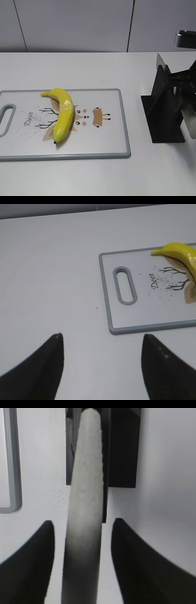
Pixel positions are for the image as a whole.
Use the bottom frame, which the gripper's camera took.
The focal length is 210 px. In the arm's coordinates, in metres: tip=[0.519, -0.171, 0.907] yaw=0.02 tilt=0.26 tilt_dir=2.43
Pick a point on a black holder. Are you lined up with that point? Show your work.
Black holder: at (124, 449)
Spot straight below the gripper: (83, 537)
Gap right in the image ≈ 0.022 m
Gap up in the image ≈ 0.044 m
Image right, in the arm's axes = (cos(yaw), sin(yaw)) = (cos(0.02), sin(0.02)) = (1.000, 0.020)
Image up, in the arm's axes = (-sin(yaw), cos(yaw)) = (-0.020, 1.000)
Move = gap right × image right + gap up × image up = 0.022 × (1.000, 0.020) + 0.044 × (-0.020, 1.000) = (0.021, 0.044) m
Goal = tip + move = (0.519, -0.171) + (0.021, 0.044) = (0.540, -0.127) m
Length of the move = √(0.021² + 0.044²) = 0.049 m
Lined up (within 0.02 m)? 0.049 ≥ 0.02, so no
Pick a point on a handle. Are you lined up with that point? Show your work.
Handle: at (85, 484)
Spot straight below the gripper: (83, 537)
Gap right in the image ≈ 0.004 m
Gap up in the image ≈ 0.034 m
Image right, in the arm's axes = (cos(yaw), sin(yaw)) = (cos(0.02), sin(0.02)) = (1.000, 0.020)
Image up, in the arm's axes = (-sin(yaw), cos(yaw)) = (-0.020, 1.000)
Move = gap right × image right + gap up × image up = 0.004 × (1.000, 0.020) + 0.034 × (-0.020, 1.000) = (0.003, 0.034) m
Goal = tip + move = (0.519, -0.171) + (0.003, 0.034) = (0.522, -0.137) m
Length of the move = √(0.003² + 0.034²) = 0.034 m
Lined up (within 0.02 m)? 0.034 ≥ 0.02, so no
